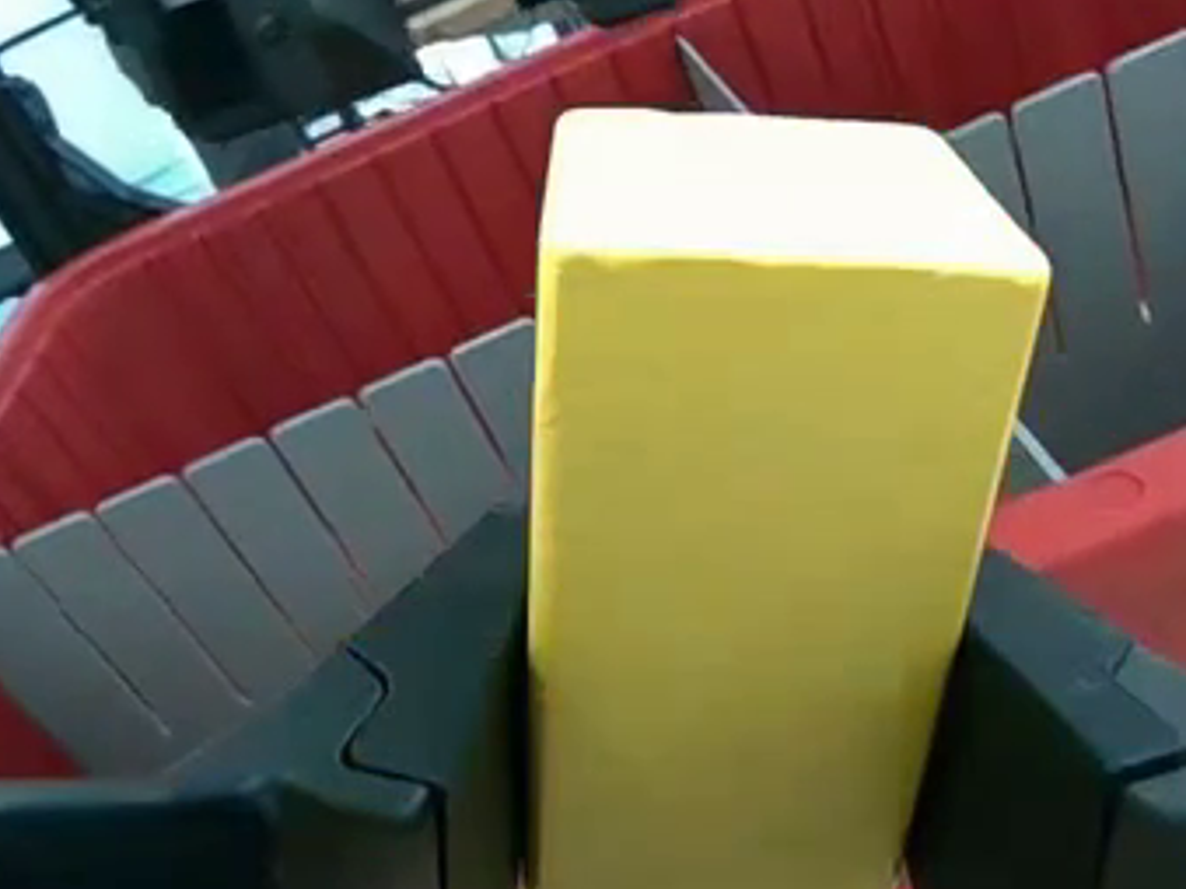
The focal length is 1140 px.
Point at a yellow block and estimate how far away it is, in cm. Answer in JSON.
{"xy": [795, 278], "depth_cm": 7.3}
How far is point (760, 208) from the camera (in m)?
0.08
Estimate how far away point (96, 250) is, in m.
0.57
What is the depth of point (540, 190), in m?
0.57
